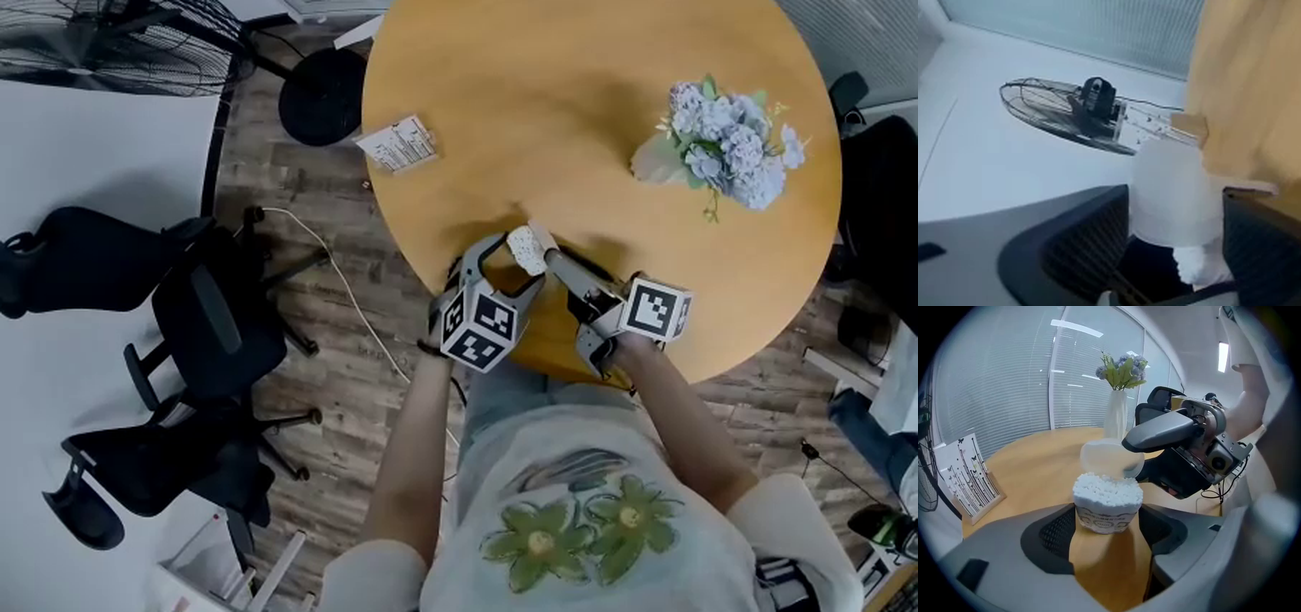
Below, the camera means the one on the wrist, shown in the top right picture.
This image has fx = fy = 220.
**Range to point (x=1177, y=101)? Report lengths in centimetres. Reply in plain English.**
Point (x=1177, y=101) sits 133.9 centimetres from the camera.

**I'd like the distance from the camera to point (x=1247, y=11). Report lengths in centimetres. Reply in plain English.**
From the viewpoint of this photo, point (x=1247, y=11) is 22.0 centimetres away.

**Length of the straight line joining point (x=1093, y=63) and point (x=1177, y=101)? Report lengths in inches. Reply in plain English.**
The distance separating point (x=1093, y=63) and point (x=1177, y=101) is roughly 23.4 inches.

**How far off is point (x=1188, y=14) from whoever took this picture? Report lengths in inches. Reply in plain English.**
Point (x=1188, y=14) is at a depth of 32.1 inches.

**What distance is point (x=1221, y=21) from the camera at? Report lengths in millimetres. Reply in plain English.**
Point (x=1221, y=21) has a depth from the camera of 322 millimetres.

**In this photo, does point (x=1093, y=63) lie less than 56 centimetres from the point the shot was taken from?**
No.

